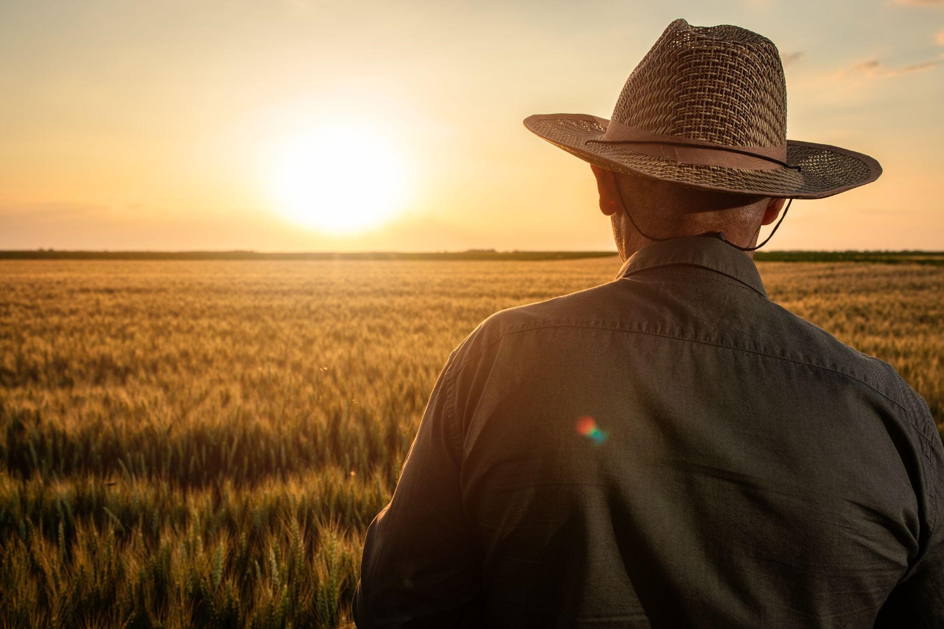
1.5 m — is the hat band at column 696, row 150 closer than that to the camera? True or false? True
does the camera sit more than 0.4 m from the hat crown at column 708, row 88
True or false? True
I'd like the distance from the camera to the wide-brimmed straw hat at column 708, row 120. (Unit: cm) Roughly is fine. About 68 cm
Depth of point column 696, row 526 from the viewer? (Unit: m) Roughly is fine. About 0.54 m
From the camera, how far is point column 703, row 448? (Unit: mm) About 523 mm
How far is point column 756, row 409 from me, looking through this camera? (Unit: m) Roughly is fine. About 0.52 m
